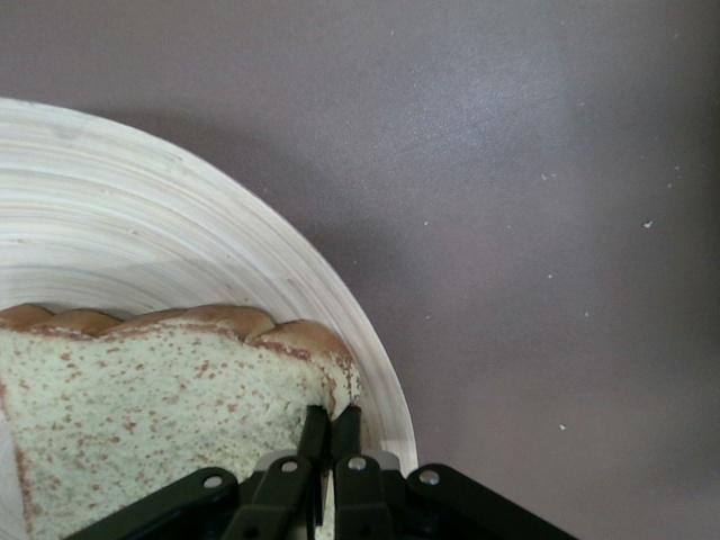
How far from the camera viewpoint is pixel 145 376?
0.151m

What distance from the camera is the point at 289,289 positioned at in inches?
6.20

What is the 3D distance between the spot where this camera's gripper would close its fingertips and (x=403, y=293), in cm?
6.6

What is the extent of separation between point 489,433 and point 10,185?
22.0 cm

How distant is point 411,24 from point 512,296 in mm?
126

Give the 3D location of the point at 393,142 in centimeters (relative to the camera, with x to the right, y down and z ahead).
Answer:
(1.3, -5.5, 18.5)

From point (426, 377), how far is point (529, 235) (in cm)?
8.0

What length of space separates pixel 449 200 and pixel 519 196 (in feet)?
0.105

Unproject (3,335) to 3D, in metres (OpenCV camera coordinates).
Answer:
(-0.121, 0.022, 0.146)

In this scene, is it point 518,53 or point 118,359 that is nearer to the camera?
point 118,359

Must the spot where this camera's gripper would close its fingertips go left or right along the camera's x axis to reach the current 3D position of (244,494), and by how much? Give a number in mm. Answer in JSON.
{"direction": "left", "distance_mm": 20}

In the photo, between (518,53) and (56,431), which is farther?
(518,53)

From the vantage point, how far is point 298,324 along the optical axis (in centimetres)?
15.9

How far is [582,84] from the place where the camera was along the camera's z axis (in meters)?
0.189

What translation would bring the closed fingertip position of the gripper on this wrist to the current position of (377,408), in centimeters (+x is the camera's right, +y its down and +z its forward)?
(1.6, -0.6, 0.6)

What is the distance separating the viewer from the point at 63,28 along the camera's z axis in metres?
0.166

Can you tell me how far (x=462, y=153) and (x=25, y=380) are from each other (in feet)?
0.616

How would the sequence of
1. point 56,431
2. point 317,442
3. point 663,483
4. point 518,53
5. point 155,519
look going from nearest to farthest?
point 155,519, point 317,442, point 56,431, point 518,53, point 663,483

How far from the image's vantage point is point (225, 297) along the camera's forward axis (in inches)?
6.36

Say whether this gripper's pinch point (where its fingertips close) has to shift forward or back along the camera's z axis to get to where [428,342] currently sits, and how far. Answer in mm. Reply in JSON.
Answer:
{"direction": "forward", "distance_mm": 37}

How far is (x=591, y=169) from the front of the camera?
0.641 feet

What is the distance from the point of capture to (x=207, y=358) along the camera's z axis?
0.150 meters

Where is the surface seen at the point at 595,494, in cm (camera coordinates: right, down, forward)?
(12.1, 11.5, 22.3)

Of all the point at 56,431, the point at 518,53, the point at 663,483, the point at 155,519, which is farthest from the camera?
the point at 663,483

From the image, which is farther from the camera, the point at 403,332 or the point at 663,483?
the point at 663,483

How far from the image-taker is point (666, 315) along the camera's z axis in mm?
211

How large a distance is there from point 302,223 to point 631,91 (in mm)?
157
